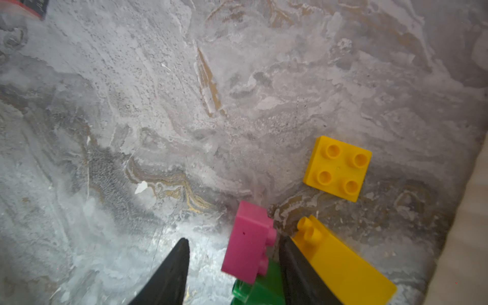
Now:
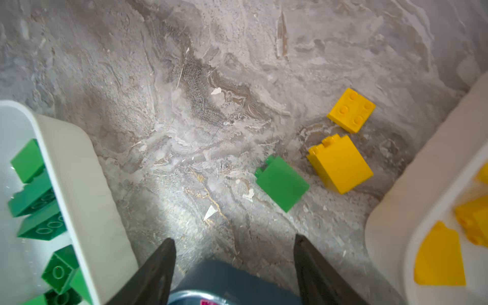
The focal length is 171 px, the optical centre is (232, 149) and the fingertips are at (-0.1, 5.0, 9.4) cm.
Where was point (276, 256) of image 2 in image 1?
out of view
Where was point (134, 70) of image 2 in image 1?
[26, 187]
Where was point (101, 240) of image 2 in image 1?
out of view
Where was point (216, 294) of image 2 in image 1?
out of view
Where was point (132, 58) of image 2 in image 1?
[20, 172]
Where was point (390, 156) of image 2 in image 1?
[415, 217]
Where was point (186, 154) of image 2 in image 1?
[125, 290]
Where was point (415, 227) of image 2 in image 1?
out of view
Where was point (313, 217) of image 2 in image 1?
out of view
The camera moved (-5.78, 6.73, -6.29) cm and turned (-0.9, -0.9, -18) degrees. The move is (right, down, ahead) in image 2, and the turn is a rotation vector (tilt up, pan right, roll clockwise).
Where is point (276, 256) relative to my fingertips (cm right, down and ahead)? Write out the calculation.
In image 1: out of view, so can't triangulate
Depth: about 18.2 cm
Right of the camera: about 4.7 cm
Down from the camera: about 10.7 cm
From the fingertips = (right, down, depth) - fingertips = (4.7, 10.7, 18.2) - (-0.1, 5.0, 9.4) = (4.8, 5.7, 8.8) cm
Would the fingertips close on that exact spot? no
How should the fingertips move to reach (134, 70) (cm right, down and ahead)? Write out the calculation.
In image 1: (26, 187)
Lens distortion: small
Without the rotation = (26, 187) rotated by (0.9, 0.9, 18) degrees = (31, 120)
Disparity in x = 31 - 134 = -103 px
Pixels from centre = 31 - 232 = -201 px
Depth = (focal length * move right - pixels from centre * move ahead) / disparity = (171 * (-5.78) - (-201) * (-6.29)) / (-103) = (-988.38 - 1264.29) / (-103) = -2252.67 / (-103) = 21.9 cm
Right of the camera: about -12.6 cm
Down from the camera: about -9.5 cm
From the fingertips = (right, down, depth) - fingertips = (-12.6, -9.5, 21.9) - (-0.1, 5.0, 9.4) = (-12.5, -14.5, 12.5) cm
Would the fingertips close on that exact spot? no
